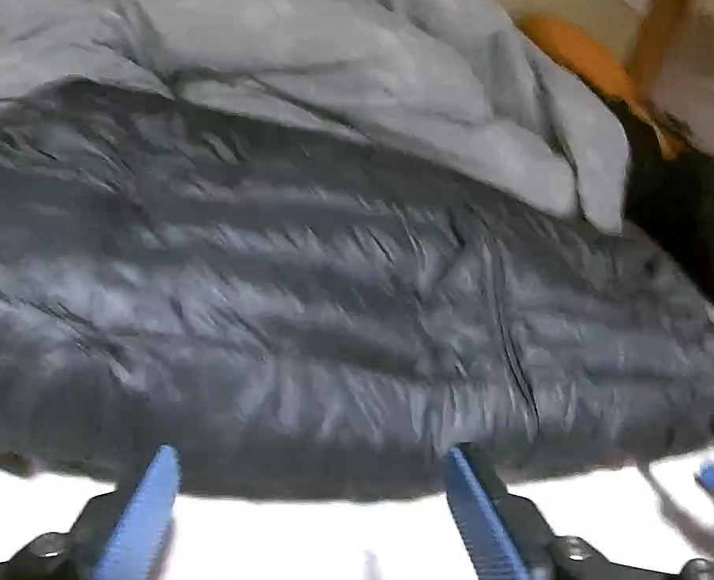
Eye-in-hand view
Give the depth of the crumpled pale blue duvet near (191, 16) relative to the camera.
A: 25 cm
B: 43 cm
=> B
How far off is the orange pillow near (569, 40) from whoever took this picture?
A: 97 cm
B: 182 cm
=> A
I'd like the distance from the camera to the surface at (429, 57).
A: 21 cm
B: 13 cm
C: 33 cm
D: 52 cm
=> D
